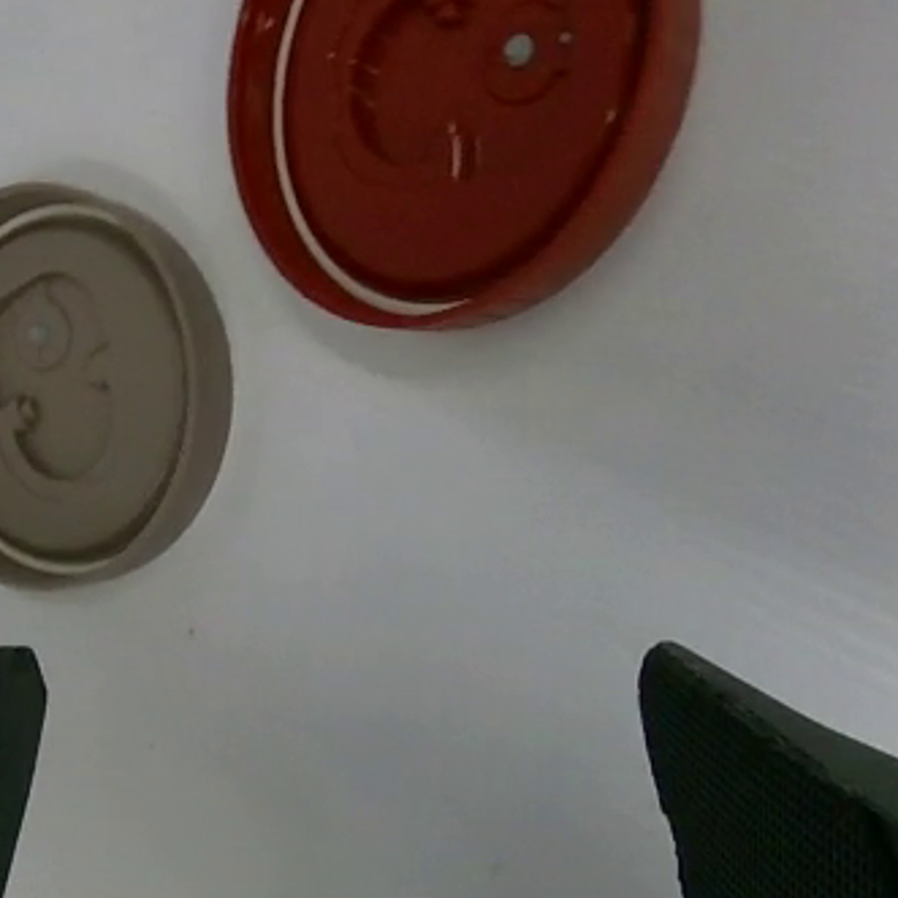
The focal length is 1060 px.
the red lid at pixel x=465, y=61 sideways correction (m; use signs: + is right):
0.03
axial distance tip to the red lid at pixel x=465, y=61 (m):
0.15
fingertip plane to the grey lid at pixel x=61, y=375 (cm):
16
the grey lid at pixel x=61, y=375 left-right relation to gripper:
left
